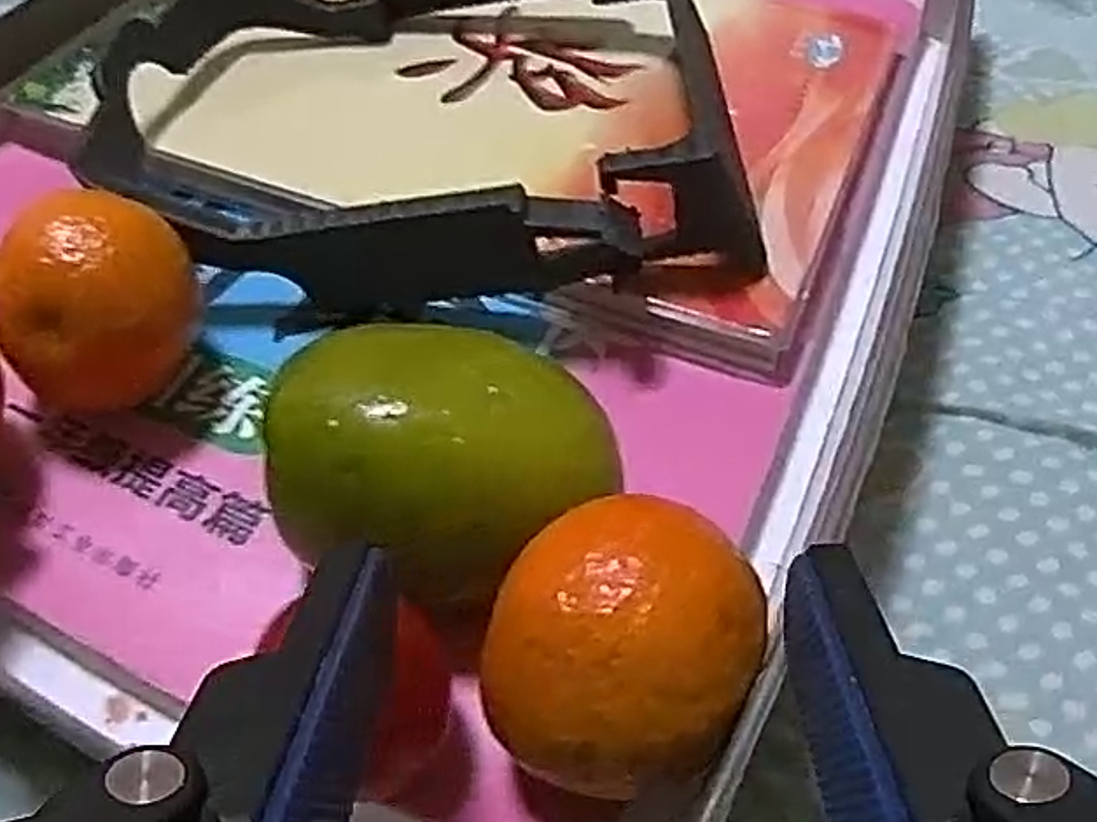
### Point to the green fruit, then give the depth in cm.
column 441, row 434, 14.4 cm

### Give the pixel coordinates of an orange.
column 625, row 644

